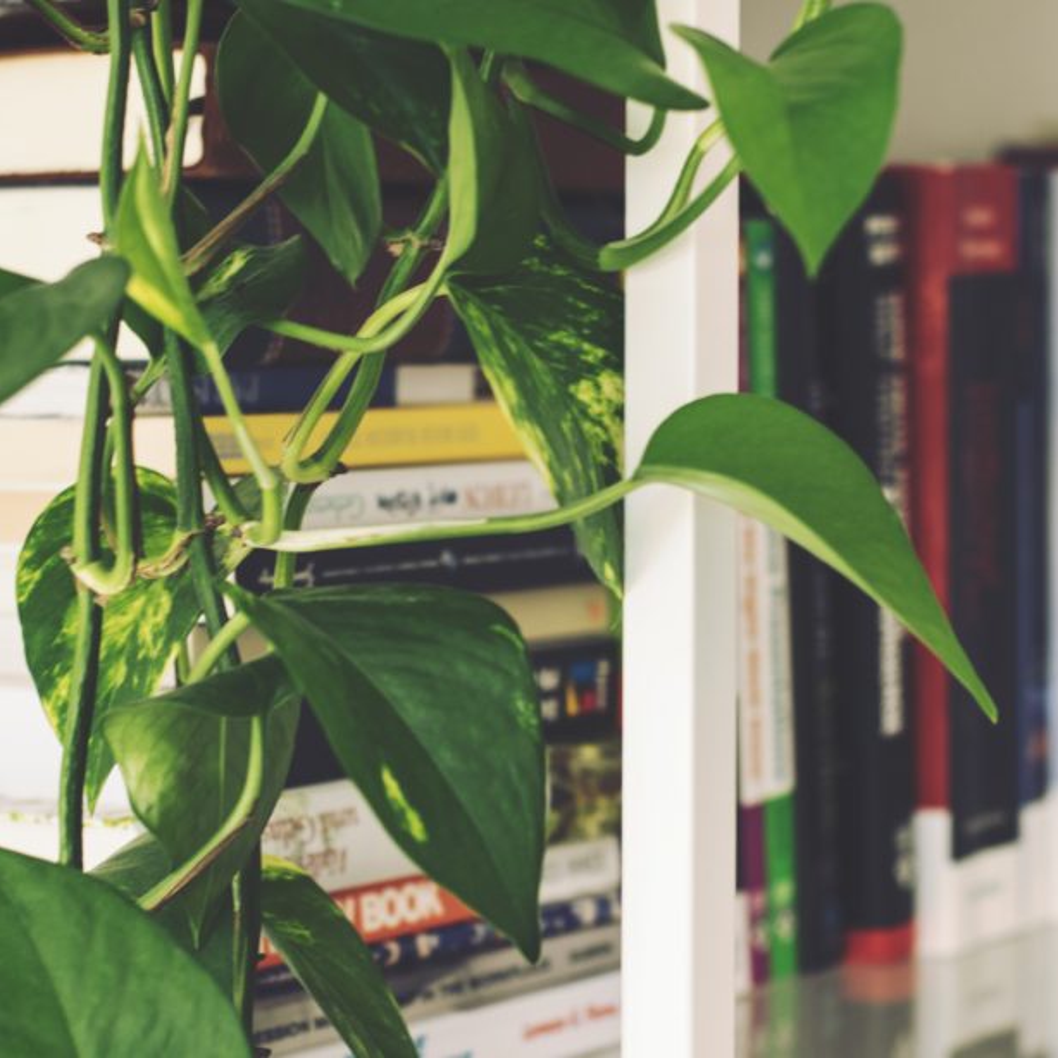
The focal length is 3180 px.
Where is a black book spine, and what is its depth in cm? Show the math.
Pixel: (855, 616)
Edge pixels: (876, 193), (876, 960)
Span in pixels = 960 − 193 = 767 px
True span ≈ 20.4 cm
Depth = focal length × true span ÷ span in pixels = 3180 × 20.4 ÷ 767 = 84.6 cm
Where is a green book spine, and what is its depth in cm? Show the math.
Pixel: (776, 626)
Edge pixels: (759, 219), (786, 976)
Span in pixels = √((786 − 759)² + (976 − 219)²) = 757 px
True span ≈ 19.6 cm
Depth = focal length × true span ÷ span in pixels = 3180 × 19.6 ÷ 757 = 82.3 cm
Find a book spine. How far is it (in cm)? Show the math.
Pixel: (936, 278)
Edge pixels: (946, 171), (957, 950)
Span in pixels = √((957 − 946)² + (950 − 171)²) = 779 px
True span ≈ 21.1 cm
Depth = focal length × true span ÷ span in pixels = 3180 × 21.1 ÷ 779 = 86.1 cm
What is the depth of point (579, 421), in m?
0.604
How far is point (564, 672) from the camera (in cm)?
74.9
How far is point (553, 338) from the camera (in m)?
0.604
